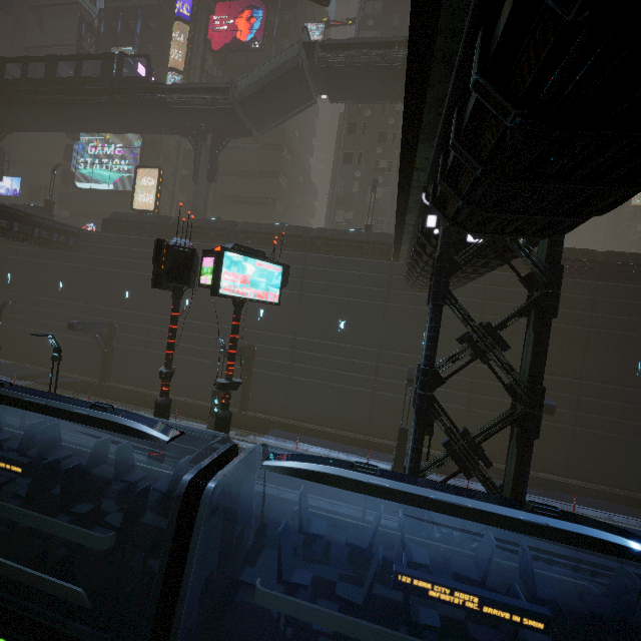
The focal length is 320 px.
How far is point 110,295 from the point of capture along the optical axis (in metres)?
26.3

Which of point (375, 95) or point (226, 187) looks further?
point (226, 187)

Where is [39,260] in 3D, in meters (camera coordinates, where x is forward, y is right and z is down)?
(27.64, -24.23, -5.14)

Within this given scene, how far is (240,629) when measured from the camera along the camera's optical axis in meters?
6.30

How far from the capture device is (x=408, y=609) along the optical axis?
4.59 meters

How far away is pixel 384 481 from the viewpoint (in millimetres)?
5312

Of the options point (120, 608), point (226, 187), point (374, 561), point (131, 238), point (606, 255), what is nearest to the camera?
point (374, 561)

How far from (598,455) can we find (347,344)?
646 inches

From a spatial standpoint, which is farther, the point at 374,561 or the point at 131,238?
the point at 131,238

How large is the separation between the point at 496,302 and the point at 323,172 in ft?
228

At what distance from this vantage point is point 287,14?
3603cm

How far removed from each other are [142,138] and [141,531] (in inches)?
1740

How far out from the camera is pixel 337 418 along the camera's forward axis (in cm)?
2238

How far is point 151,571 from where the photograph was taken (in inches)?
273

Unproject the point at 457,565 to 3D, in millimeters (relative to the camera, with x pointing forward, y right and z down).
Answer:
(5801, 2474, 4432)

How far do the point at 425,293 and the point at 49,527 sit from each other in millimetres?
20144

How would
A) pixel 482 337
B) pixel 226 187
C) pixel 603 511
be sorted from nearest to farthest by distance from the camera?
pixel 482 337 → pixel 603 511 → pixel 226 187

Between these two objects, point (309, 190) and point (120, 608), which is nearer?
point (120, 608)

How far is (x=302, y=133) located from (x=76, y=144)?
28.6 metres

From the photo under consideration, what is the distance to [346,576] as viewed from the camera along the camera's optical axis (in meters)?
5.21

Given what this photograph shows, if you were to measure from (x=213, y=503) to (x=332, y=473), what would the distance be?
2.02 meters

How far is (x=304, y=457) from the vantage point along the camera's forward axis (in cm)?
586

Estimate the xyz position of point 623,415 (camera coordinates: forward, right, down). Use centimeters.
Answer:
(1870, 1768, 552)
